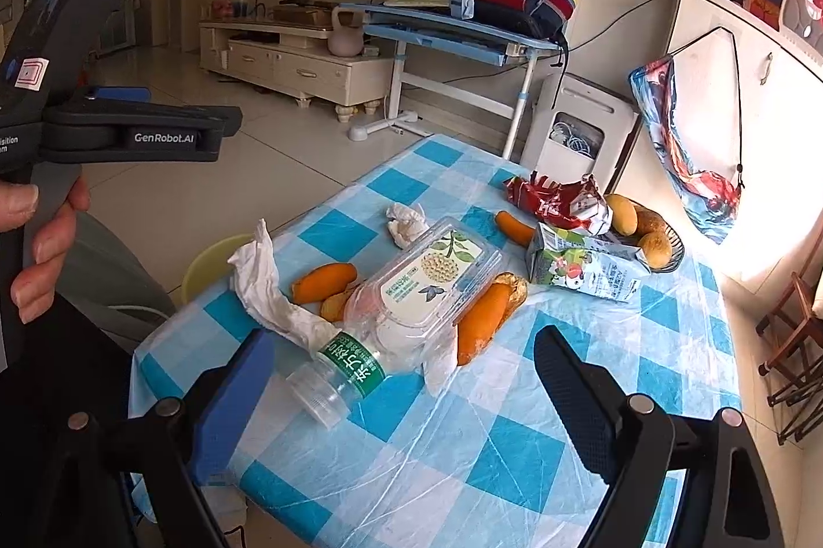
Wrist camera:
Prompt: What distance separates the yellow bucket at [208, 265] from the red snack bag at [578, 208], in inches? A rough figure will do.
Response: approx 22in

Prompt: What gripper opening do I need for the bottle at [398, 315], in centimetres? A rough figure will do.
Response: Somewhere near 6cm.

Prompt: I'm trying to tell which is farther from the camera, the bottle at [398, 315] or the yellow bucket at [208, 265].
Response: The yellow bucket is the farther one.

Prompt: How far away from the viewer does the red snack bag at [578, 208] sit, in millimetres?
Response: It's roughly 363mm from the lens.

